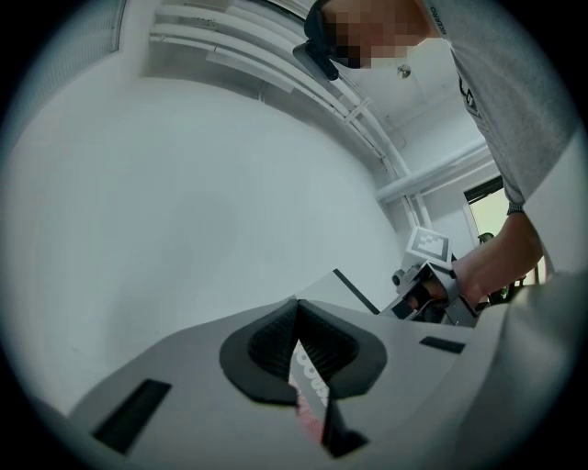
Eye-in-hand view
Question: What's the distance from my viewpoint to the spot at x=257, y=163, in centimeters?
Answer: ~62.0 centimeters

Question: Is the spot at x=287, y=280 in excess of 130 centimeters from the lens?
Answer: no

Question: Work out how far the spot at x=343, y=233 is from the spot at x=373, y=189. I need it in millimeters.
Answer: ~887 millimeters

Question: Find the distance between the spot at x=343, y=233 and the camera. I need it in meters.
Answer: ~0.851 meters

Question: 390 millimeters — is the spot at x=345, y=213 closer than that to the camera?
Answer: no

